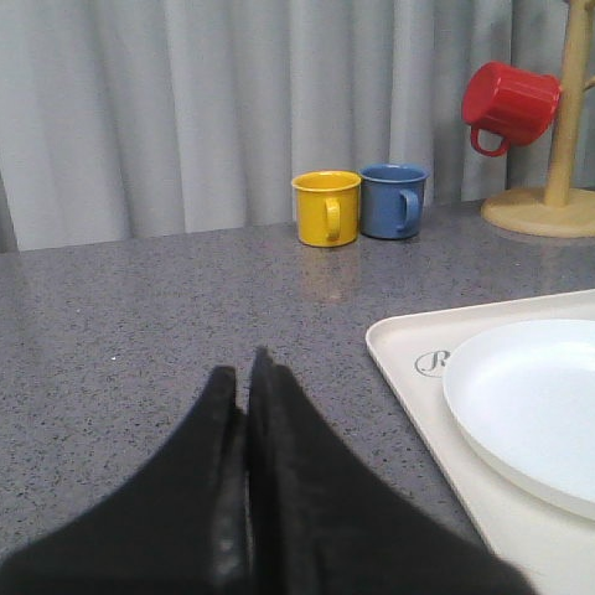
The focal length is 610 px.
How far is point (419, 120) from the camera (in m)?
0.735
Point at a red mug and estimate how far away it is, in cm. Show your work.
Location: (510, 102)
Endpoints: (462, 100), (549, 123)
Size in pixels = √((549 - 462)² + (123 - 100)²) = 90 px
Physical size ≈ 9.2 cm
Depth = focal length · physical size / size in pixels = 610 · 9.2 / 90 = 62.4 cm
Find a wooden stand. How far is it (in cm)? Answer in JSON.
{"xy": [557, 210], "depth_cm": 69.7}
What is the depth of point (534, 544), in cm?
29.3
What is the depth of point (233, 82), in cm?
69.7
